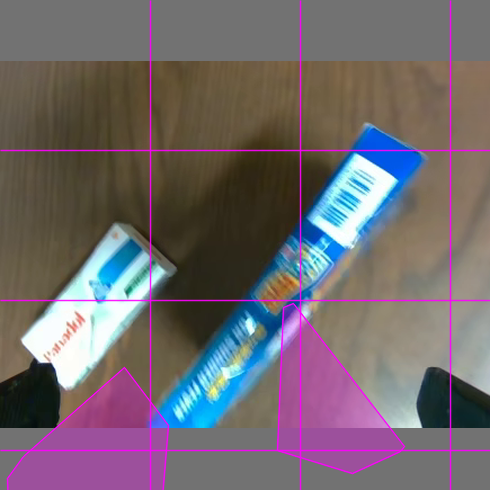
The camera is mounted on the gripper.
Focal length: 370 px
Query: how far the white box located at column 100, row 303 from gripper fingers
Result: approx. 19 cm
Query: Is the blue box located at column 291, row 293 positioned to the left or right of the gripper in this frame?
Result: right
